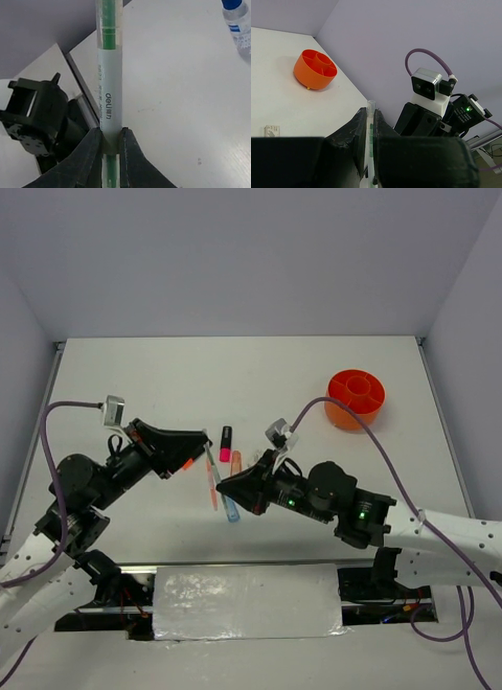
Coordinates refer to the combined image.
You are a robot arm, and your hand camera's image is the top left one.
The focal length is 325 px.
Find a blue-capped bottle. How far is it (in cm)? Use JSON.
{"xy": [239, 16], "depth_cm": 39.8}
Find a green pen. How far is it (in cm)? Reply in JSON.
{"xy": [109, 65], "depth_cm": 12.7}
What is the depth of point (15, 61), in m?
0.71
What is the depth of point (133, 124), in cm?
49.5
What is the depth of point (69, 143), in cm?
46.5
